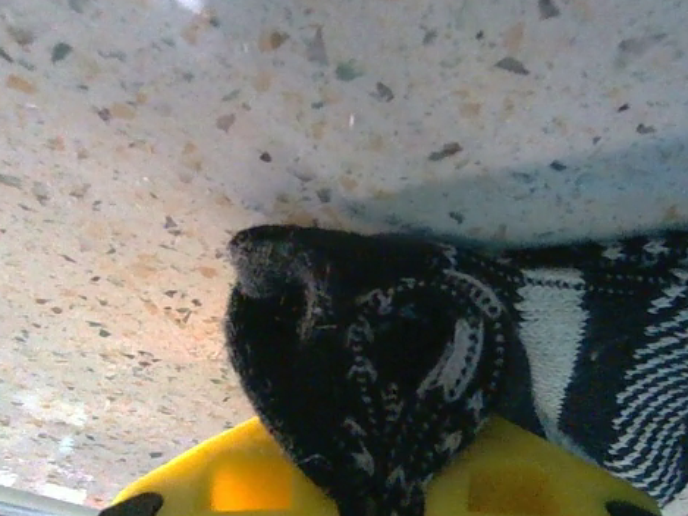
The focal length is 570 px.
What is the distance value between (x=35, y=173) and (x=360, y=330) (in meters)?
0.05

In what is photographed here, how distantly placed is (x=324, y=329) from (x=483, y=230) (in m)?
0.03

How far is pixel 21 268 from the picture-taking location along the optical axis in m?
0.10

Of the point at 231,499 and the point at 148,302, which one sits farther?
the point at 148,302

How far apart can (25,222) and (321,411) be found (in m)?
0.05

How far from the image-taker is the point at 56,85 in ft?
0.22

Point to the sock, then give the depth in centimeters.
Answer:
[389, 342], 7.9 centimeters

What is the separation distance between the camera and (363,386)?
2.97 inches

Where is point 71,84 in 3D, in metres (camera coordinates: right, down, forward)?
(-0.032, -0.020, 0.066)

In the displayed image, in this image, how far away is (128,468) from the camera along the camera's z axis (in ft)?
0.57

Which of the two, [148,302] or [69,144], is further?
[148,302]

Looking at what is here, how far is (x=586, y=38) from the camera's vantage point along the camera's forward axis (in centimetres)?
5.8

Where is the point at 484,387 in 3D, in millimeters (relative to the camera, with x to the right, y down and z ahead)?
(19, 18, 78)

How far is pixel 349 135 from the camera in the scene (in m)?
0.07

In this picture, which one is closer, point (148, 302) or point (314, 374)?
point (314, 374)

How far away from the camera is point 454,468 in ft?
0.23

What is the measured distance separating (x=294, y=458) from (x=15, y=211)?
0.176 feet

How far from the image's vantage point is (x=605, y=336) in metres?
0.09
